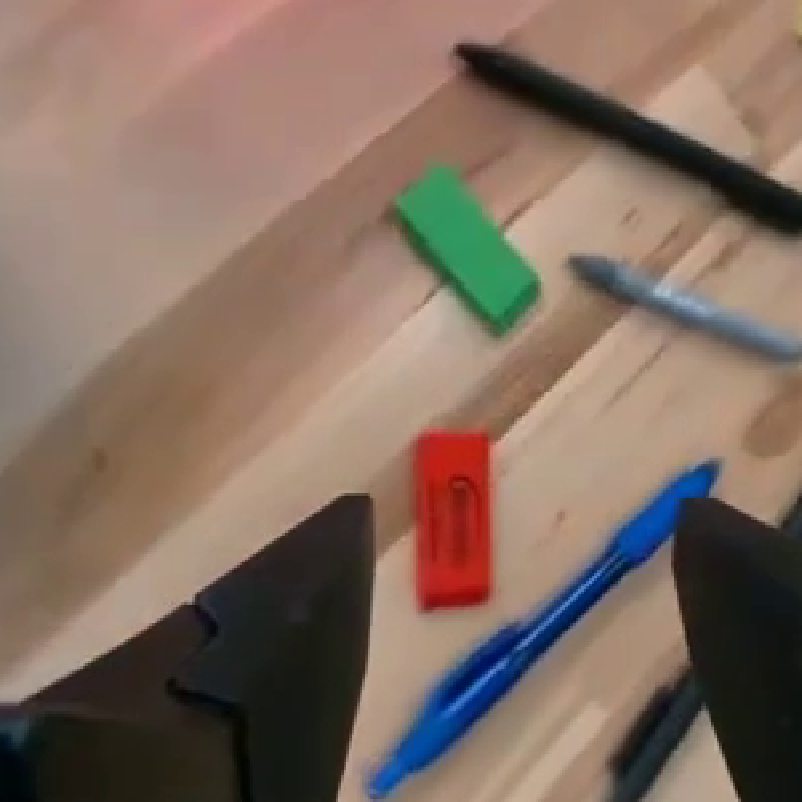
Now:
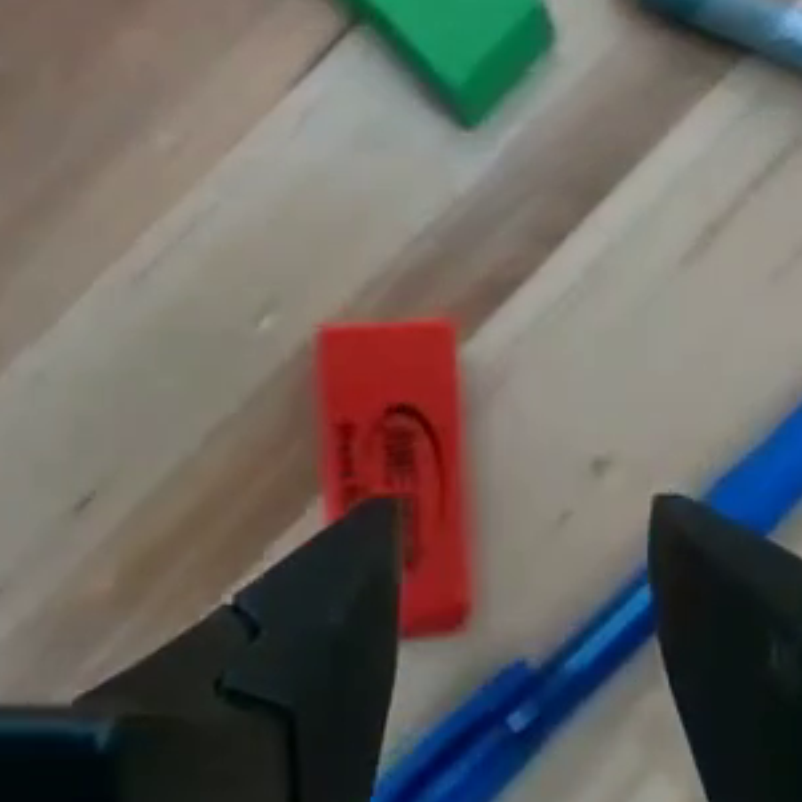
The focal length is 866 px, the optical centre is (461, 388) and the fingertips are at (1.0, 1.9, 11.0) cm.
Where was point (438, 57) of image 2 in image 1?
[485, 301]
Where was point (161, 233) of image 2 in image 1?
[346, 382]
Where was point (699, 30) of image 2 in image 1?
[612, 292]
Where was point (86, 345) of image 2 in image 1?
[306, 436]
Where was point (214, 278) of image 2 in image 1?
[369, 407]
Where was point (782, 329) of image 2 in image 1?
[657, 446]
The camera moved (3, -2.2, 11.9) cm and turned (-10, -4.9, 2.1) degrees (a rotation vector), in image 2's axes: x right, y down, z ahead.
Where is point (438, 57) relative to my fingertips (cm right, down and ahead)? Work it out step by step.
Match in image 1: (485, 301)
Lens distortion: small
Corrected for the turn = (485, 301) rotated by (10, 4.9, -2.1) degrees = (556, 141)
Shift in x = 556 - 438 = 118 px
Pixels from centre = 556 - 461 = 95 px
Depth = (focal length * move right - pixels from centre * move ahead) / shift = (866 * 3 - 95 * 11.9) / 118 = (2598 - 1130.5) / 118 = 1467.5 / 118 = 12.4 cm
Right of the camera = (x - centre x) * depth / focal length = (438 - 461) * 12.4 / 866 = -0.3 cm
Down from the camera = (y - centre y) * depth / focal length = (57 - 388) * 12.4 / 866 = -4.7 cm
Offset = (right, down, depth) - fingertips = (-0.3, -4.7, 12.4) - (1.0, 1.9, 11.0) = (-1.3, -6.6, 1.4) cm
If I closed now, would that point be between the fingertips? no
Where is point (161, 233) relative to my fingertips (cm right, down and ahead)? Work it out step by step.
Match in image 1: (346, 382)
Lens distortion: small
Corrected for the turn = (346, 382) rotated by (10, 4.9, -2.1) degrees = (417, 233)
Shift in x = 417 - 161 = 256 px
Pixels from centre = 417 - 461 = -44 px
Depth = (focal length * move right - pixels from centre * move ahead) / shift = (866 * 3 - (-44) * 11.9) / 256 = (2598 - (-523.6)) / 256 = 3121.6 / 256 = 12.2 cm
Right of the camera = (x - centre x) * depth / focal length = (161 - 461) * 12.2 / 866 = -4.2 cm
Down from the camera = (y - centre y) * depth / focal length = (233 - 388) * 12.2 / 866 = -2.2 cm
Offset = (right, down, depth) - fingertips = (-4.2, -2.2, 12.2) - (1.0, 1.9, 11.0) = (-5.2, -4.1, 1.2) cm
If I closed now, would that point be between the fingertips? no
